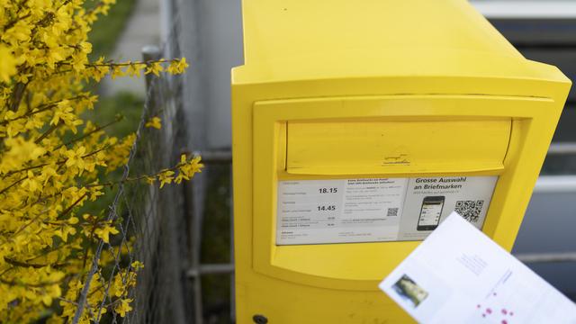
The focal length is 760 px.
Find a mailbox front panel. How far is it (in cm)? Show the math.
Location: (376, 144)
Edges: (255, 214), (549, 106)
Size in pixels = sqrt((549 - 255)^2 + (214 - 106)^2) = 313 px
Actual size ≈ 39.6 cm
Distance from the camera = focal length * actual size / size in pixels = 760 * 39.6 / 313 = 96.2 cm
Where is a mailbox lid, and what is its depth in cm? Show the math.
Location: (396, 147)
Edges: (286, 148), (508, 143)
Size in pixels = sqrt((508 - 286)^2 + (148 - 143)^2) = 222 px
Actual size ≈ 27.8 cm
Distance from the camera = focal length * actual size / size in pixels = 760 * 27.8 / 222 = 95.2 cm
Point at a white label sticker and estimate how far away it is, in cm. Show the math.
Location: (375, 207)
Edges: (276, 218), (490, 196)
Size in pixels = sqrt((490 - 276)^2 + (218 - 196)^2) = 215 px
Actual size ≈ 29.0 cm
Distance from the camera = focal length * actual size / size in pixels = 760 * 29.0 / 215 = 102.5 cm
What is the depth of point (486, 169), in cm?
98.6
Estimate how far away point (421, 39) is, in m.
1.011
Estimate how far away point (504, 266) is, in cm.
88.1
